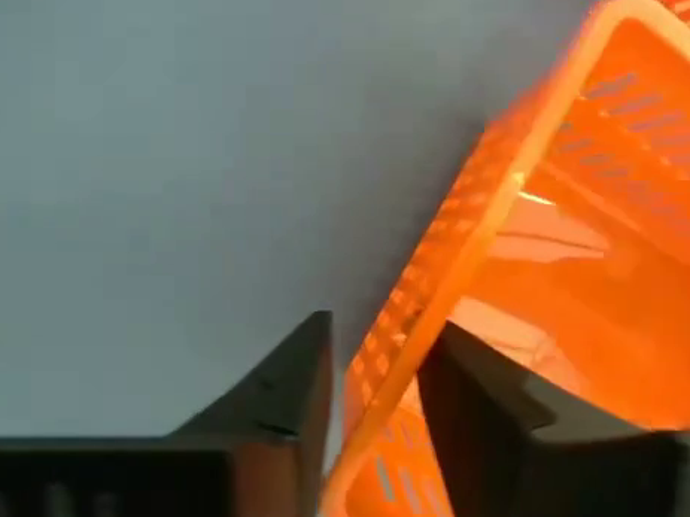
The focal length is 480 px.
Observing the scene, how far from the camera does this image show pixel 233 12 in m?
0.132

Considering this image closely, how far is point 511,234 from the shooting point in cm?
14.8

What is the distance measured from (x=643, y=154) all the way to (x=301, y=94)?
0.093 metres

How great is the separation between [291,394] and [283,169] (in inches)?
3.35

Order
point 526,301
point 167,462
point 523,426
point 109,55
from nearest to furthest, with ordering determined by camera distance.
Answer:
point 167,462, point 523,426, point 109,55, point 526,301

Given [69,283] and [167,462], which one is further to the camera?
[69,283]

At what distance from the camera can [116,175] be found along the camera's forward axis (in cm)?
13.4

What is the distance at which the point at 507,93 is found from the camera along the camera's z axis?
14.6 centimetres

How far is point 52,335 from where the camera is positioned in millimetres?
137

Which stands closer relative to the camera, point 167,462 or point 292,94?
point 167,462

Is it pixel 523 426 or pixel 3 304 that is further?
pixel 3 304

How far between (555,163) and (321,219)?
7.2 cm

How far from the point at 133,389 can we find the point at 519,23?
0.159 meters

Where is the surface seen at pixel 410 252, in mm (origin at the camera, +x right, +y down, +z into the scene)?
(20, -2, 148)

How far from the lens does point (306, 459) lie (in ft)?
0.228

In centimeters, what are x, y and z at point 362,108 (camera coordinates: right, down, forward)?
(0.5, -4.4, 14.1)

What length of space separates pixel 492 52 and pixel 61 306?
14.6cm

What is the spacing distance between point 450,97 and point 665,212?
0.239 feet

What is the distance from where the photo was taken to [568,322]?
6.16 inches

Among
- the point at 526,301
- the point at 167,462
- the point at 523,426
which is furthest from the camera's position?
the point at 526,301

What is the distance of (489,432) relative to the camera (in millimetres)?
67

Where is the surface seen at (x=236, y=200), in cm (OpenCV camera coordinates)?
(-3.1, -1.7, 13.9)

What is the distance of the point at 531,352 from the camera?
0.154m
